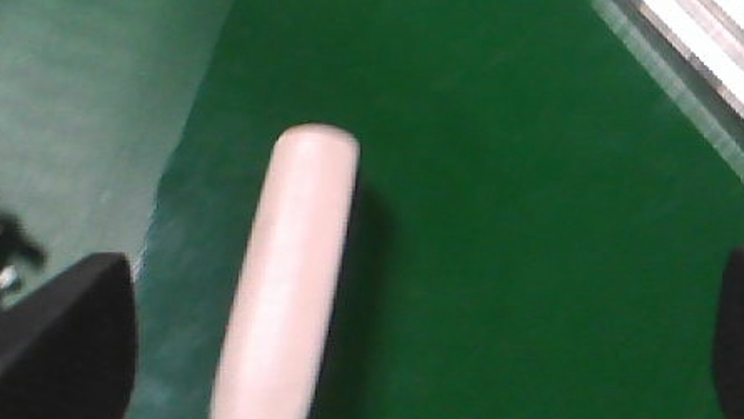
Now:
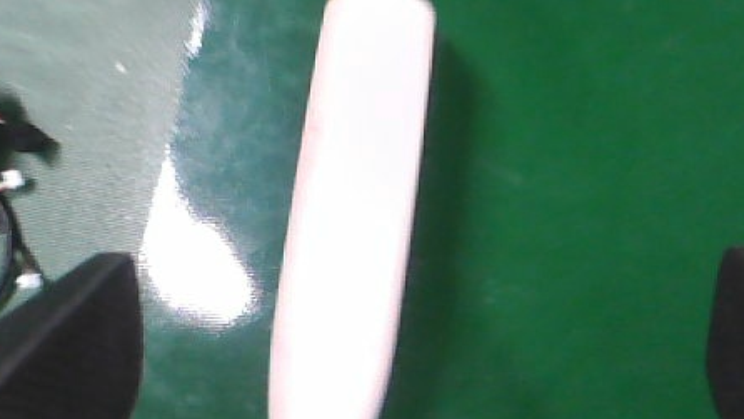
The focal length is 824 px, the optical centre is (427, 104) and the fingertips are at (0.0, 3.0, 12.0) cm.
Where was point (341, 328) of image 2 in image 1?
[272, 370]
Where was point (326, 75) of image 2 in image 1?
[275, 187]
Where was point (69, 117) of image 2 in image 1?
[57, 233]
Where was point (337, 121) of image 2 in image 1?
[279, 219]
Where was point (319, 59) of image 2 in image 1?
[268, 181]
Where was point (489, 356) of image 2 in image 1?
out of view
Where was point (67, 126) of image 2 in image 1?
[54, 241]
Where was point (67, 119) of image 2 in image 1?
[56, 235]
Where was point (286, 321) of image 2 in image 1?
[229, 366]
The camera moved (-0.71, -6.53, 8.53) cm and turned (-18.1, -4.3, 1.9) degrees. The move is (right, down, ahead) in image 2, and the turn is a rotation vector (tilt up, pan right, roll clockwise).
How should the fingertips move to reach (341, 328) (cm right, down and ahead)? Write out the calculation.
Match in image 1: (272, 370)
Lens distortion: small
With the camera's turn undone = (272, 370) rotated by (18.1, 4.3, -1.9) degrees = (346, 103)
Shift in y = 103 - 328 = -225 px
Pixels from centre = 103 - 104 = -1 px
Depth = (focal length · move down - pixels from centre · move ahead) / shift = (824 · (-6.53) - (-1) · 8.53) / (-225) = (-5380.72 - (-8.53)) / (-225) = -5372.19 / (-225) = 23.9 cm
Right of the camera = (x - centre x) · depth / focal length = (341 - 427) · 23.9 / 824 = -2.5 cm
Down from the camera = (y - centre y) · depth / focal length = (328 - 104) · 23.9 / 824 = 6.5 cm
Offset = (right, down, depth) - fingertips = (-2.5, 6.5, 23.9) - (0.0, 3.0, 12.0) = (-2.5, 3.5, 11.9) cm
Between the fingers? no
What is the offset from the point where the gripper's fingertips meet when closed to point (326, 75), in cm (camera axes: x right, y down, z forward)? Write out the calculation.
Match in image 1: (275, 187)
Lens distortion: small
With the camera's turn undone = (275, 187) rotated by (18.1, 4.3, -1.9) degrees = (335, -72)
Shift in y = -72 - 75 = -147 px
Pixels from centre = -72 - 104 = -176 px
Depth = (focal length · move down - pixels from centre · move ahead) / shift = (824 · (-6.53) - (-176) · 8.53) / (-147) = (-5380.72 - (-1501.28)) / (-147) = -3879.44 / (-147) = 26.4 cm
Right of the camera = (x - centre x) · depth / focal length = (326 - 427) · 26.4 / 824 = -3.2 cm
Down from the camera = (y - centre y) · depth / focal length = (75 - 104) · 26.4 / 824 = -0.9 cm
Offset = (right, down, depth) - fingertips = (-3.2, -0.9, 26.4) - (0.0, 3.0, 12.0) = (-3.2, -3.9, 14.4) cm
Between the fingers? no
